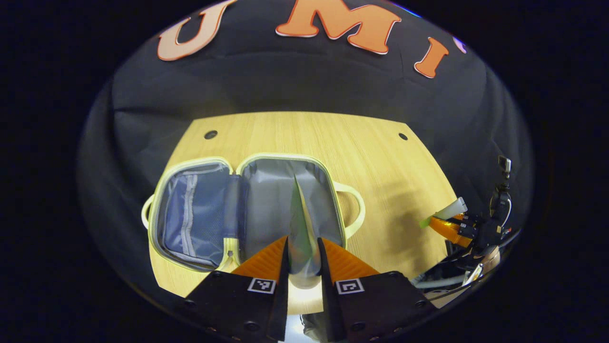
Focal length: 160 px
Which lies at the greater depth: the pale yellow-green suitcase at (247, 162) or pixel (201, 106)?
A. the pale yellow-green suitcase at (247, 162)
B. pixel (201, 106)
Answer: B. pixel (201, 106)
So how much further back is pixel (178, 128) than pixel (326, 261), then?
A. 0.265 meters
B. 0.165 meters
C. 0.426 meters
D. 0.103 meters
Answer: C. 0.426 meters
is pixel (393, 186) further away than 0.2 meters from cam
A. Yes
B. No
Answer: A. Yes
